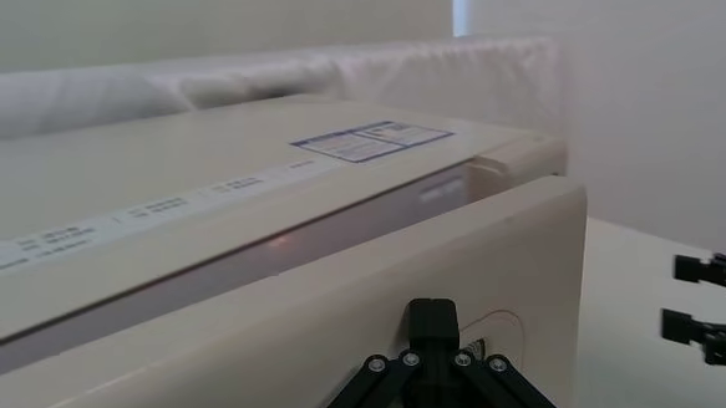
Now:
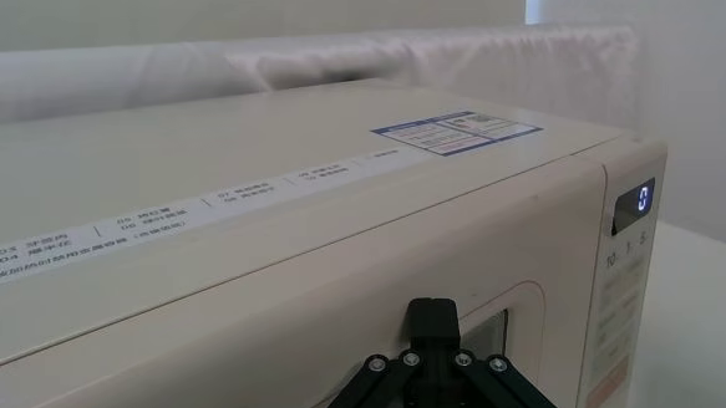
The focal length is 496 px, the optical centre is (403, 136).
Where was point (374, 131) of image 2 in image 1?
[293, 143]
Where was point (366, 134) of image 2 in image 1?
[285, 147]
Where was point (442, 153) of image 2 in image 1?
[355, 160]
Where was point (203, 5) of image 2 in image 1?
[123, 28]
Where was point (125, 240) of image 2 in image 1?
[26, 260]
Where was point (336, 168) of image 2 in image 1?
[251, 180]
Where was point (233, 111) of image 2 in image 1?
[154, 132]
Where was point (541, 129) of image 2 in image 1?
[453, 134]
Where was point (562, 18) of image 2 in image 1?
[487, 30]
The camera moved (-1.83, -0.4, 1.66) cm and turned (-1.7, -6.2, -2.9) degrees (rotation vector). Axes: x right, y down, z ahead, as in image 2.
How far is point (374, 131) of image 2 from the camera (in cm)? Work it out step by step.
Match in image 1: (293, 143)
Lens distortion: small
With the camera's turn undone = (293, 143) rotated by (1.7, 6.2, 2.9) degrees = (348, 124)
Disparity in x = 348 − 374 = -26 px
Pixels from centre = 348 − 403 = -55 px
Depth = (focal length × move right − pixels from centre × move ahead) ÷ disparity = (496 × (-1.83) − (-55) × 1.66) ÷ (-26) = (-907.68 − (-91.3)) ÷ (-26) = -816.38 ÷ (-26) = 31.4 cm
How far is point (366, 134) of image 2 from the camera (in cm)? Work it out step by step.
Match in image 1: (285, 147)
Lens distortion: small
With the camera's turn undone = (285, 147) rotated by (1.7, 6.2, 2.9) degrees = (340, 128)
Disparity in x = 340 − 366 = -26 px
Pixels from centre = 340 − 403 = -63 px
Depth = (focal length × move right − pixels from centre × move ahead) ÷ disparity = (496 × (-1.83) − (-63) × 1.66) ÷ (-26) = (-907.68 − (-104.58)) ÷ (-26) = -803.1 ÷ (-26) = 30.9 cm
